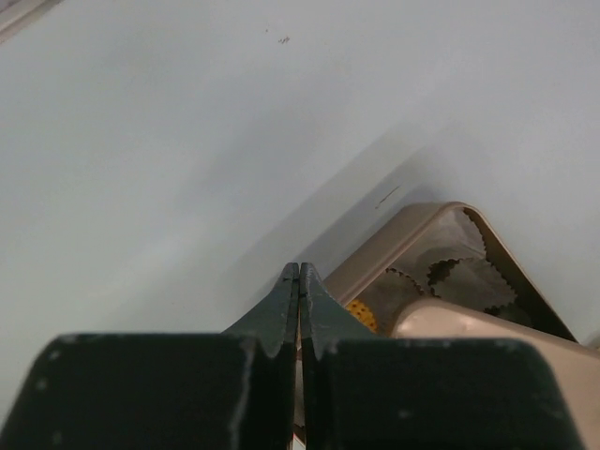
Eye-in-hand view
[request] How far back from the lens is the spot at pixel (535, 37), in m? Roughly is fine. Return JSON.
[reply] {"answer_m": 0.30}
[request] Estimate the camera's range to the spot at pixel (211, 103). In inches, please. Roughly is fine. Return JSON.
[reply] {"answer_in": 10}
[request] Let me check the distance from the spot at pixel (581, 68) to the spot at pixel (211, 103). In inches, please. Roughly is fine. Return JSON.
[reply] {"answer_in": 12}
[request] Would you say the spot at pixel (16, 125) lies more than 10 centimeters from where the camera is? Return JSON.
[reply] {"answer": true}
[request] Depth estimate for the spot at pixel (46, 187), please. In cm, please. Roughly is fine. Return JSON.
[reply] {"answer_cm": 24}
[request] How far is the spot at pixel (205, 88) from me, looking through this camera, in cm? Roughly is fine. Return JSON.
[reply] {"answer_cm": 26}
